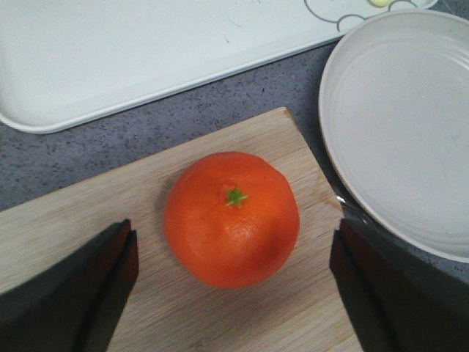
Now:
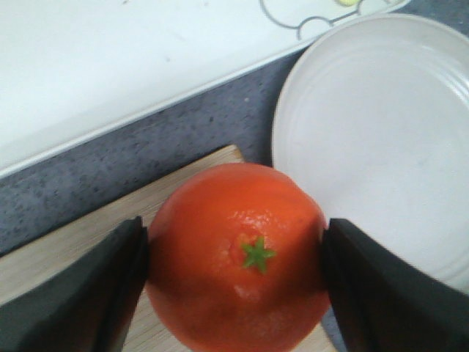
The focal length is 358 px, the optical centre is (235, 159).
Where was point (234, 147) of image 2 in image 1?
[284, 108]
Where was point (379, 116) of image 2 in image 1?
[411, 96]
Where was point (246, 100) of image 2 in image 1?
[293, 76]
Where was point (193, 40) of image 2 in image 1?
[249, 28]
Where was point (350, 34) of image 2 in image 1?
[384, 24]
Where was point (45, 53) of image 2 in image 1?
[131, 31]
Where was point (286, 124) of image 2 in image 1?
[329, 94]
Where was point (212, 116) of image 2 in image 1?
[264, 88]
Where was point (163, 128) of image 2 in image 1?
[222, 94]
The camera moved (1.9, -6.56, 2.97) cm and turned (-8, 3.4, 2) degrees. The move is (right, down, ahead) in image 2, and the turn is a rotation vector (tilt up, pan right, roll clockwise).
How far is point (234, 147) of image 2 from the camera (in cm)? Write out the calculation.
In image 1: (284, 108)
Lens distortion: small
Without the rotation = (284, 108) rotated by (8, -3.4, -2) degrees = (261, 55)
Disparity in y = 55 - 147 = -92 px
Pixels from centre = 55 - 159 = -104 px
Depth = (focal length * move down - pixels from centre * move ahead) / disparity = (358 * (-6.56) - (-104) * 2.97) / (-92) = (-2348.48 - (-308.88)) / (-92) = -2039.6 / (-92) = 22.2 cm
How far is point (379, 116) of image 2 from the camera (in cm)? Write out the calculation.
In image 1: (411, 96)
Lens distortion: small
Without the rotation = (411, 96) rotated by (8, -3.4, -2) degrees = (388, 39)
Disparity in y = 39 - 116 = -77 px
Pixels from centre = 39 - 159 = -120 px
Depth = (focal length * move down - pixels from centre * move ahead) / disparity = (358 * (-6.56) - (-120) * 2.97) / (-77) = (-2348.48 - (-356.4)) / (-77) = -1992.08 / (-77) = 25.9 cm
